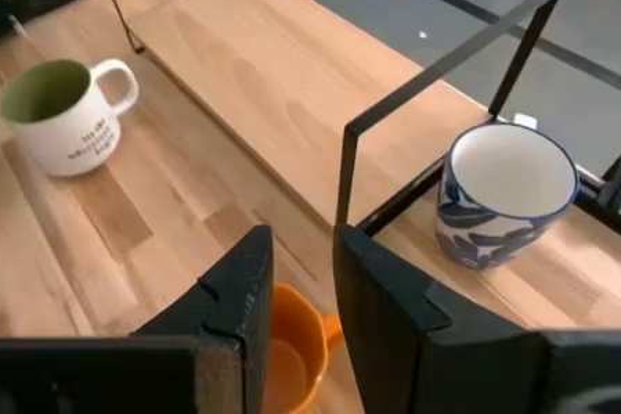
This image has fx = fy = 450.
Measuring distance in pixels from the image's bottom edge, which of the blue-rimmed white mug or the handle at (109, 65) is closer?

The blue-rimmed white mug.

Suppose a tracker confused the two and placed the blue-rimmed white mug at the handle's location. In the image, is its error toward the right or left?

Left.

Working up from the photo's lower edge, would the handle be met sooner than the blue-rimmed white mug?

No.

To push the blue-rimmed white mug closer to the handle, which way in the camera image should the gripper shove it, right or left?

Left.

In a depth visualization where nearer surfaces are drawn brighter, which would appear darker, the blue-rimmed white mug or the handle?

The handle.

